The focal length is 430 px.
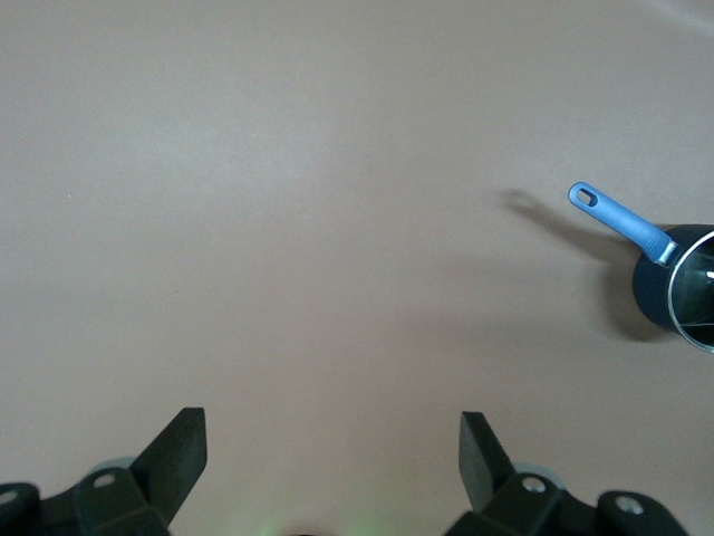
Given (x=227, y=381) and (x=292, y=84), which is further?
(x=227, y=381)

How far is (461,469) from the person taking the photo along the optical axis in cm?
15.5

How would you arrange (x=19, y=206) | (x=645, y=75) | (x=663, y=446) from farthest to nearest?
(x=663, y=446)
(x=19, y=206)
(x=645, y=75)

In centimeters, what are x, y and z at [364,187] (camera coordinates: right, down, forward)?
(0.5, -12.4, 62.5)

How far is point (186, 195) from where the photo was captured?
630 millimetres

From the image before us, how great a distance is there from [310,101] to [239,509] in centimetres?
65.4

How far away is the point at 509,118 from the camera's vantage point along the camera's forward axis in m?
0.607

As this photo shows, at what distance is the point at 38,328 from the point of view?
26.16 inches

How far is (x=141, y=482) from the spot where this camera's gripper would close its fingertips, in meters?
0.070

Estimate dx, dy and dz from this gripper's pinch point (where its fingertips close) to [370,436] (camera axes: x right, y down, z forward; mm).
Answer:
(27, 197, 520)

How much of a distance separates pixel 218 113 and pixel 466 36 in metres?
0.363

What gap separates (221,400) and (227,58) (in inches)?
19.96

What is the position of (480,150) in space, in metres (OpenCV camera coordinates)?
(0.171, -0.175, 0.614)

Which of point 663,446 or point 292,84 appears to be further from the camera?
point 663,446

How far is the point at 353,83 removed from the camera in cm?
60.3

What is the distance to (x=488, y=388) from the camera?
2.196 feet

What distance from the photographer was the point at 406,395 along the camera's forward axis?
67.3 centimetres

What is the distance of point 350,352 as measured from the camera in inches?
26.13

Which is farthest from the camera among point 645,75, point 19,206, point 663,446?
point 663,446

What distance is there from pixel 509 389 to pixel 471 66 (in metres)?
0.479

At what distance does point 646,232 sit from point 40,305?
86.3 centimetres

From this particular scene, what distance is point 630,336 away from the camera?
2.146ft

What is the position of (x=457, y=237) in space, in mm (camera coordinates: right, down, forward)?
(143, -52, 634)

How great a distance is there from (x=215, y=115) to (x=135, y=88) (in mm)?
119

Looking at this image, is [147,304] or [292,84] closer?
[292,84]

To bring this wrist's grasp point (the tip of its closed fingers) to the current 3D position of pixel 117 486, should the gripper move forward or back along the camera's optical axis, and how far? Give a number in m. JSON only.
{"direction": "back", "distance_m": 0.060}

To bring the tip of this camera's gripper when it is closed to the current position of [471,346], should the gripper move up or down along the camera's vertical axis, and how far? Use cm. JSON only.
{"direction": "down", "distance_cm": 5.0}
